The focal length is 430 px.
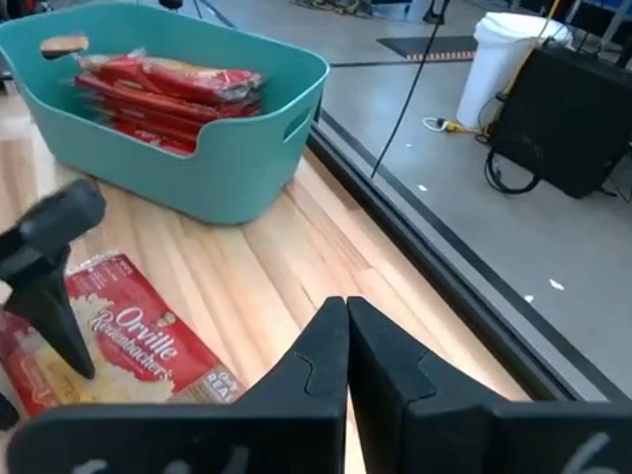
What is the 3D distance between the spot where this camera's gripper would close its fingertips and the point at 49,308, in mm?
197

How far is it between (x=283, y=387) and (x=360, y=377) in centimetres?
2.7

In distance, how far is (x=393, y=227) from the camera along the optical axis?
42.2 centimetres

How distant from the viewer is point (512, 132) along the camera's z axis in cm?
216.1

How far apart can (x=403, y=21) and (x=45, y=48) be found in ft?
13.822

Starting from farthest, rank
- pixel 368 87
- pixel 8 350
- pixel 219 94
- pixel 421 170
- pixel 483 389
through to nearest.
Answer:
pixel 368 87
pixel 421 170
pixel 219 94
pixel 8 350
pixel 483 389

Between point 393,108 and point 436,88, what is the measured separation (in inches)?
21.52

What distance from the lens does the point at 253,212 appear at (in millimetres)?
401

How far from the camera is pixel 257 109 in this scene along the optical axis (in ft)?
1.490

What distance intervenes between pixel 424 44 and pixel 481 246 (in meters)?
2.477

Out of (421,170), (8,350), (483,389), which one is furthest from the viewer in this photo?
(421,170)

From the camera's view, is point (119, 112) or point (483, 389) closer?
point (483, 389)

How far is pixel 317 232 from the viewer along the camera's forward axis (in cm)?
41.6

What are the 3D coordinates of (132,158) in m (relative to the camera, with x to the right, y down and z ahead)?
(-0.159, -0.068, 0.366)

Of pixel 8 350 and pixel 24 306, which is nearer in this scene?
pixel 24 306

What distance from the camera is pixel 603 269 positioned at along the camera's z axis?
178.8 centimetres

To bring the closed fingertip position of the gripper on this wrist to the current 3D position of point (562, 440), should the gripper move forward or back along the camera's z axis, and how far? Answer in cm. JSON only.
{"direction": "back", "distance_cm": 7.5}

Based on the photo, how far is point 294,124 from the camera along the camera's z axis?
38.7 centimetres

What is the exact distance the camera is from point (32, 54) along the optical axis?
40.5cm

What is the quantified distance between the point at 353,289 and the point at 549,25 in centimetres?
233.4

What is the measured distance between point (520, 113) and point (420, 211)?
2.509ft

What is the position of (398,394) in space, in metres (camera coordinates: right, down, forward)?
(0.012, 0.023, 0.061)

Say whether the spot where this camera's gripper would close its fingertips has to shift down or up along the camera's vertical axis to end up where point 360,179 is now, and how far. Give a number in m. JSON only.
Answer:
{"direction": "up", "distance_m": 0.082}

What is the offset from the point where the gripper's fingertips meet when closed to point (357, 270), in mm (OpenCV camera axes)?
(29, 11, 276)

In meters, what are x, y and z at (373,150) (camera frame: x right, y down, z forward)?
(0.298, -0.448, 2.228)

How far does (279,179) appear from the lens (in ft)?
1.374
